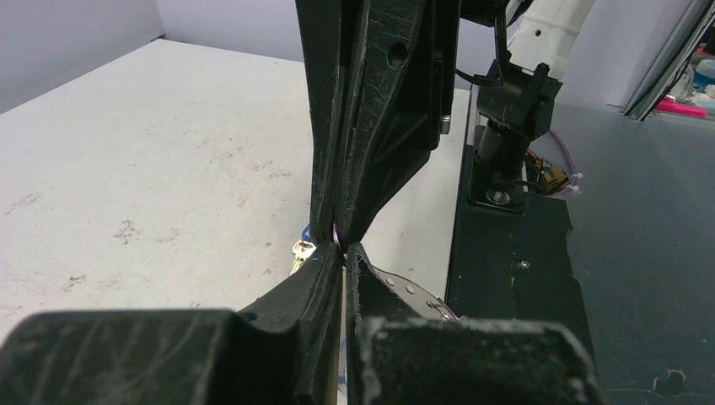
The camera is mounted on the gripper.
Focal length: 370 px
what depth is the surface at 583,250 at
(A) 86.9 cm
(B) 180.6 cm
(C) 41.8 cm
C
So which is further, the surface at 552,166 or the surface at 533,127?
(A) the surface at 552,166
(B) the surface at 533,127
A
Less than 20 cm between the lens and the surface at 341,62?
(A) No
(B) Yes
B
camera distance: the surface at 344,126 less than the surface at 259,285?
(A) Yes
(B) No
A
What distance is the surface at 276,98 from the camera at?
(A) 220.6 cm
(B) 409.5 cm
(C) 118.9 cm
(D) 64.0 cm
D
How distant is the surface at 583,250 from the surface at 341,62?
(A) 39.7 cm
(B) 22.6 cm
A
